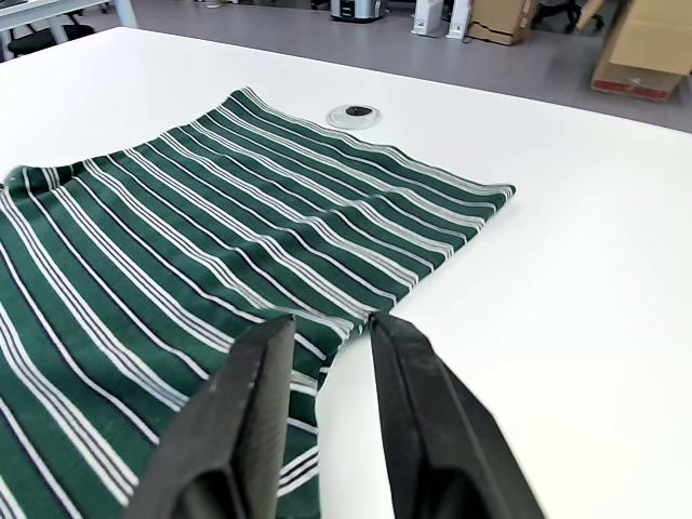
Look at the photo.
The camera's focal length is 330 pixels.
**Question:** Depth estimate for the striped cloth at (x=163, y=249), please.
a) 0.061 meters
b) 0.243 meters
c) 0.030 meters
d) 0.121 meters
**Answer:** b

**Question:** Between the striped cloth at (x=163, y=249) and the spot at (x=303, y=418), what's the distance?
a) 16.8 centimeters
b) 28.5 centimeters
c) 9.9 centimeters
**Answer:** a

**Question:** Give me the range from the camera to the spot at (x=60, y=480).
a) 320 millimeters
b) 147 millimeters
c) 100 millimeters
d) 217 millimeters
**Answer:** b

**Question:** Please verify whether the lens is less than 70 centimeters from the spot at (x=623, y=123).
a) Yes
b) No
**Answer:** a

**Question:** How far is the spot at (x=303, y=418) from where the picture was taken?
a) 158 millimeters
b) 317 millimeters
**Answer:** a

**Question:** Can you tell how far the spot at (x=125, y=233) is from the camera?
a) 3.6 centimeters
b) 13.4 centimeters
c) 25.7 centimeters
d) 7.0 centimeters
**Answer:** c

